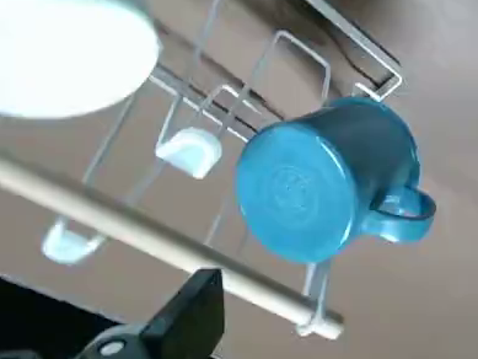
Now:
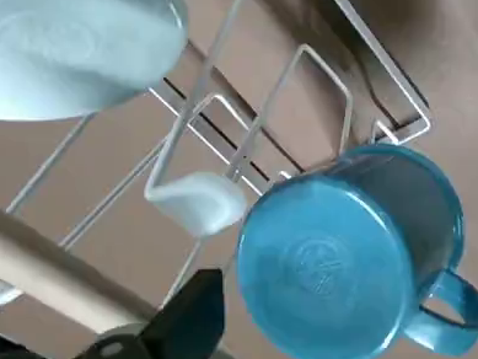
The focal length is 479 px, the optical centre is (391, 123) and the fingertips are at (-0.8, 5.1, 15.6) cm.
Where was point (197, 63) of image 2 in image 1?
[187, 52]
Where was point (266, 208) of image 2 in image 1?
[250, 151]
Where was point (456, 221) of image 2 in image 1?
[410, 152]
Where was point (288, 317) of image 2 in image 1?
[275, 229]
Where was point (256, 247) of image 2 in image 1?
[246, 180]
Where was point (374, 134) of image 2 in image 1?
[354, 93]
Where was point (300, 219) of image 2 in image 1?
[270, 155]
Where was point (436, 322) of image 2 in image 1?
[391, 218]
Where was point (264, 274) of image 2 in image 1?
[254, 199]
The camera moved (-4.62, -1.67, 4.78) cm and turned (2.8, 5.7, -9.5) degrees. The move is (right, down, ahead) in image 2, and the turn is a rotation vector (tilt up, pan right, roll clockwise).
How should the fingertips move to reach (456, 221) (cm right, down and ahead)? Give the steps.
In image 1: (410, 152)
Lens distortion: small
With the camera's turn undone = (410, 152) rotated by (-2.8, -5.7, 9.5) degrees = (355, 174)
Parallax in x = 355 - 456 = -101 px
Pixels from centre = 355 - 391 = -36 px
Depth = (focal length · move right - pixels from centre · move ahead) / parallax = (479 · (-4.62) - (-36) · 4.78) / (-101) = (-2212.98 - (-172.08)) / (-101) = -2040.9 / (-101) = 20.2 cm
Right of the camera = (x - centre x) · depth / focal length = (456 - 391) · 20.2 / 479 = 2.7 cm
Down from the camera = (y - centre y) · depth / focal length = (221 - 123) · 20.2 / 479 = 4.1 cm
From the fingertips = (right, down, depth) - fingertips = (2.7, 4.1, 20.2) - (-0.8, 5.1, 15.6) = (3.5, -1.0, 4.6) cm
Would the fingertips close on that exact spot? no
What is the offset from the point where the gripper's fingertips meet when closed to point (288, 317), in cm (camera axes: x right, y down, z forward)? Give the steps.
In image 1: (275, 229)
Lens distortion: small
With the camera's turn undone = (275, 229) rotated by (-2.8, -5.7, 9.5) degrees = (203, 232)
Parallax in x = 203 - 288 = -85 px
Pixels from centre = 203 - 391 = -188 px
Depth = (focal length · move right - pixels from centre · move ahead) / parallax = (479 · (-4.62) - (-188) · 4.78) / (-85) = (-2212.98 - (-898.64)) / (-85) = -1314.34 / (-85) = 15.5 cm
Right of the camera = (x - centre x) · depth / focal length = (288 - 391) · 15.5 / 479 = -3.3 cm
Down from the camera = (y - centre y) · depth / focal length = (317 - 123) · 15.5 / 479 = 6.3 cm
From the fingertips = (right, down, depth) - fingertips = (-3.3, 6.3, 15.5) - (-0.8, 5.1, 15.6) = (-2.5, 1.2, -0.1) cm
Would the fingertips close on that exact spot? maybe
